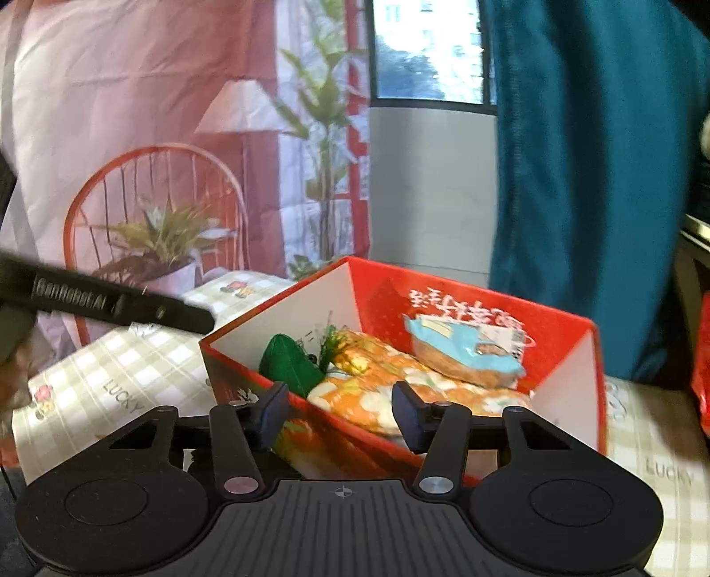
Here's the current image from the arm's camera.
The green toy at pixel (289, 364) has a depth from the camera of 26.4cm.
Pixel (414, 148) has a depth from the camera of 172.7cm.
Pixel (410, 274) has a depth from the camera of 36.5cm.
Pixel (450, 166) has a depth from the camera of 170.2cm.
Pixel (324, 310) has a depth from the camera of 37.5cm.
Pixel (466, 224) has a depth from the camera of 182.4cm.
